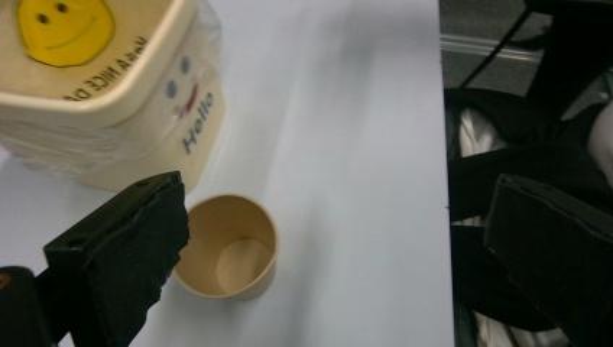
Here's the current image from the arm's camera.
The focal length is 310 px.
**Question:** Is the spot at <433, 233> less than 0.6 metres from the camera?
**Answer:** Yes.

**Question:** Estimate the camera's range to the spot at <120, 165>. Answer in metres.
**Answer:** 0.255

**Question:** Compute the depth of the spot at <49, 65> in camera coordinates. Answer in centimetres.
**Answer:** 29.3

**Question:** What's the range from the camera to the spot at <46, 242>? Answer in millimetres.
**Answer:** 299

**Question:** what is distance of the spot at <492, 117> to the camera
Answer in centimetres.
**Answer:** 37.4

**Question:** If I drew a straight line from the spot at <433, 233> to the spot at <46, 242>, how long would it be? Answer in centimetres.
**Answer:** 36.8

